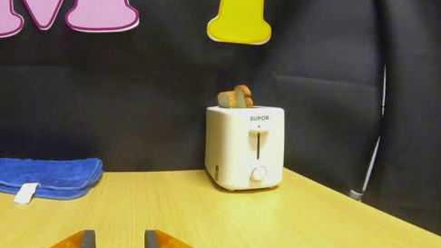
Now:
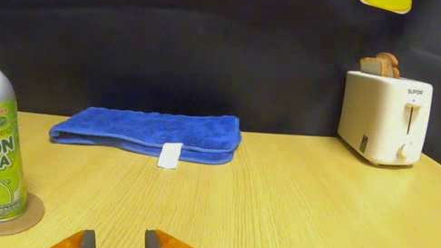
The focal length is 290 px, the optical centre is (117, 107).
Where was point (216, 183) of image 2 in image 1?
[61, 214]
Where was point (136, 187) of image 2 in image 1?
out of view
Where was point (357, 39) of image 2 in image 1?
[211, 76]
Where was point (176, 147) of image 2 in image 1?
[32, 186]
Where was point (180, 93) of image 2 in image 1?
[45, 139]
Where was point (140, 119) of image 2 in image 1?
[13, 165]
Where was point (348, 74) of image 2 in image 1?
[207, 110]
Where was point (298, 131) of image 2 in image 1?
[163, 167]
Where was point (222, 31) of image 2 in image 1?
[76, 81]
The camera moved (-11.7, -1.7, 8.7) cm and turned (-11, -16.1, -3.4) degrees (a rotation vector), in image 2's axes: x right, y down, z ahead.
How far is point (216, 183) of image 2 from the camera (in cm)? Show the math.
Same point in image 1: (61, 214)
Lens distortion: too large to triangulate
Depth ~ 38.4 cm
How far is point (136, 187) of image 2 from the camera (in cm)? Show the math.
Same point in image 1: out of view, so can't triangulate
Depth ~ 37.9 cm
